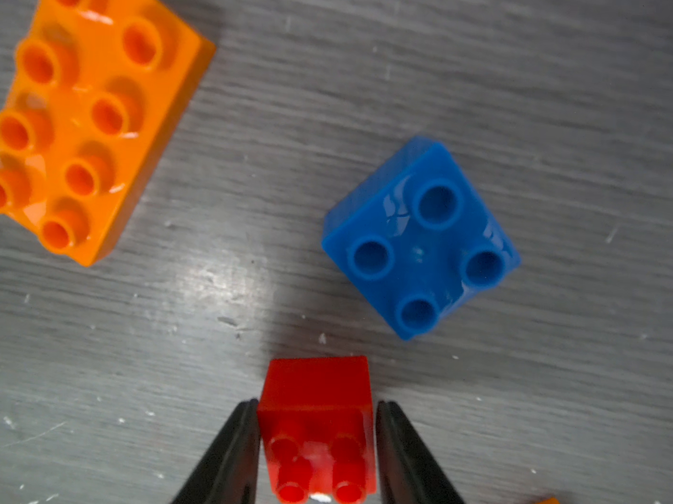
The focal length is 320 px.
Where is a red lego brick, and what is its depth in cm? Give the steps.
Pixel: (316, 397)
Edge pixels: (261, 434), (372, 430)
Size in pixels = sqrt((372 - 261)^2 + (434 - 430)^2) = 111 px
Actual size ≈ 3.0 cm
Distance from the camera = focal length * actual size / size in pixels = 320 * 3.0 / 111 = 8.6 cm
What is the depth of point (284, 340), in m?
0.101
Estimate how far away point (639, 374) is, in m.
0.097
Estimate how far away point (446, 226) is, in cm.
6.2
